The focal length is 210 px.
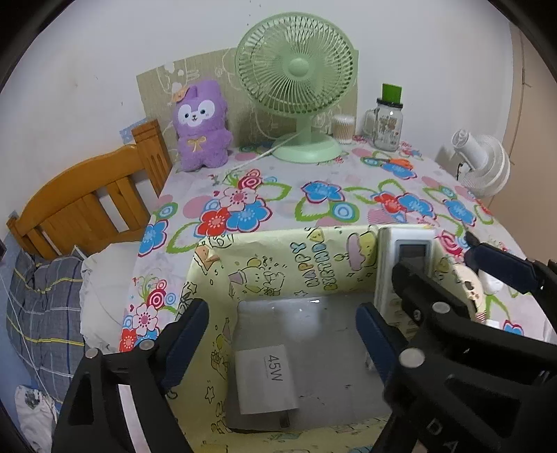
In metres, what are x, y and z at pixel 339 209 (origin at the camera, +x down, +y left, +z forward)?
(-0.052, -0.090, 0.317)

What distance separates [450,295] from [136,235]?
0.768m

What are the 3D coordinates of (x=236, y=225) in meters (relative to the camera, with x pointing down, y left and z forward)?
(-0.027, 0.066, 0.315)

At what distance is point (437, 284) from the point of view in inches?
2.92

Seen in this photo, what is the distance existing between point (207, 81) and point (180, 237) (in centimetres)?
38.6

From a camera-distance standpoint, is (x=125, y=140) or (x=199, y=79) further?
(x=125, y=140)

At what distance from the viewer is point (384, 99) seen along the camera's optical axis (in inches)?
15.70

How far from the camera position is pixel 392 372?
0.157ft

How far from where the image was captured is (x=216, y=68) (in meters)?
0.373

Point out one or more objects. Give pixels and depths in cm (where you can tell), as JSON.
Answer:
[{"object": "wooden bed headboard", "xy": [87, 206]}, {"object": "yellow cartoon-print box", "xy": [279, 265], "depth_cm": 17.1}, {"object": "white remote control", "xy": [386, 261], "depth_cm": 14.0}]

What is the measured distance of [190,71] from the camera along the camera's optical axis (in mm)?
362

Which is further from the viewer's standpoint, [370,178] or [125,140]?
[125,140]

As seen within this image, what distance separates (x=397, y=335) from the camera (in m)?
0.070

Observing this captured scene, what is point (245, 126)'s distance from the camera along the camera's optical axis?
0.506 meters

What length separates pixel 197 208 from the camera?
0.354 meters

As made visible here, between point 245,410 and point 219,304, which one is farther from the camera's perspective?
point 219,304

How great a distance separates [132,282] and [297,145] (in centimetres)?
43.1

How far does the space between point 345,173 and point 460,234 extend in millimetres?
252
